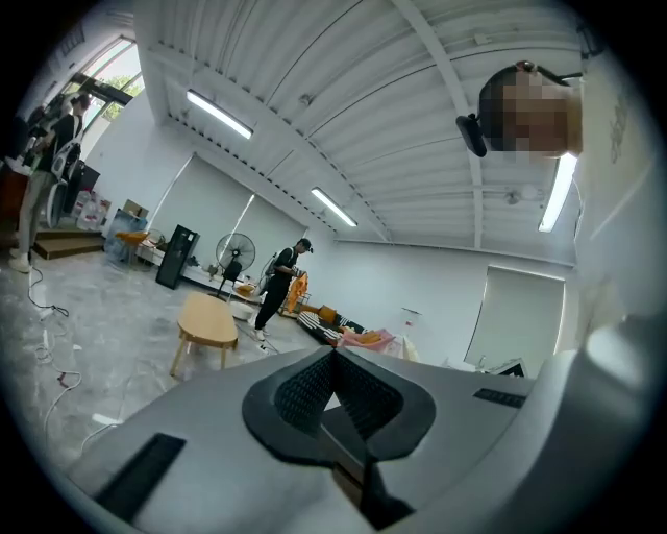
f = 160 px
Compute the depth of pixel [348, 196] in camera coordinates.
roughly 8.8 ft

what depth is pixel [339, 273] at
roughly 15.2 ft

Estimate how far from the lens pixel [318, 152] is.
roughly 6.9 ft

Tell me the distance from the camera to pixel [254, 152].
roughly 8.3 ft

Distance of pixel [288, 276] from the lens?
roughly 7.7 ft

Pixel [245, 221] — depth?
roughly 11.6 ft

I'd like the distance from the camera to pixel [341, 261].
roughly 15.7 ft

Give an estimate of the distance between pixel [245, 221] and pixel [318, 152].
roughly 8.3 ft

